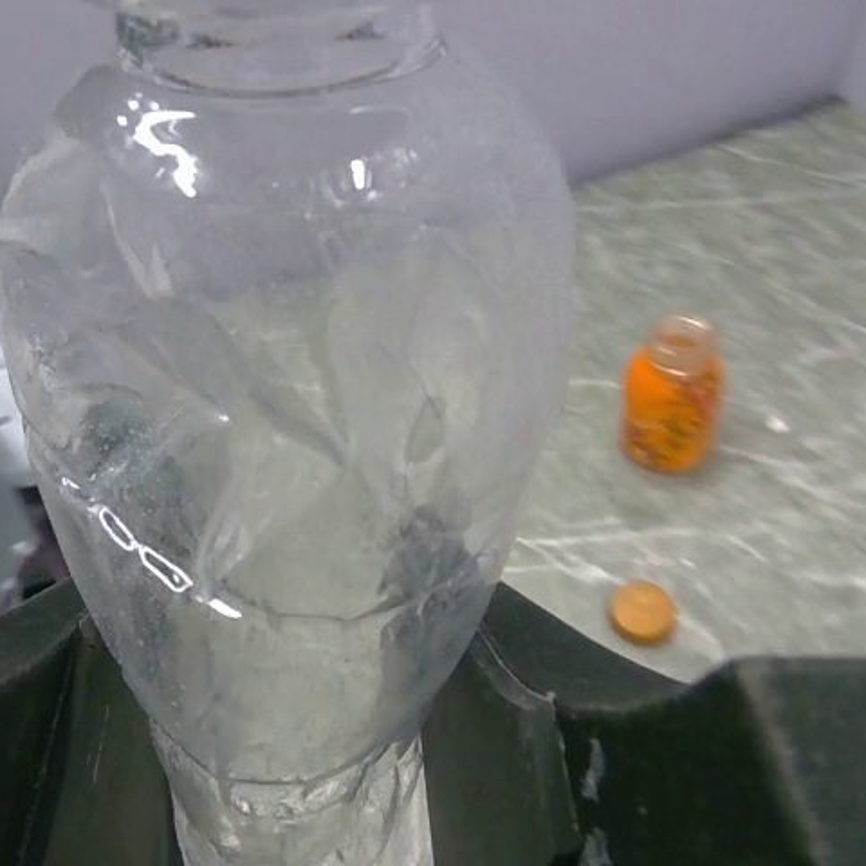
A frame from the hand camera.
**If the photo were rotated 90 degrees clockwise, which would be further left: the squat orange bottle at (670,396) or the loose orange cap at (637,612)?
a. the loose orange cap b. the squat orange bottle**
a.

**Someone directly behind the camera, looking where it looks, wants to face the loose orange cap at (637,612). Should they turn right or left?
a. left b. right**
b.

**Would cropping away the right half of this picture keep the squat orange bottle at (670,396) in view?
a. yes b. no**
b.

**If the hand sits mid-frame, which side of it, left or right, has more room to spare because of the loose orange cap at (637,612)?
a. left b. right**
a.

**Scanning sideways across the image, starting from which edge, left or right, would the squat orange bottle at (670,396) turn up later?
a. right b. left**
b.

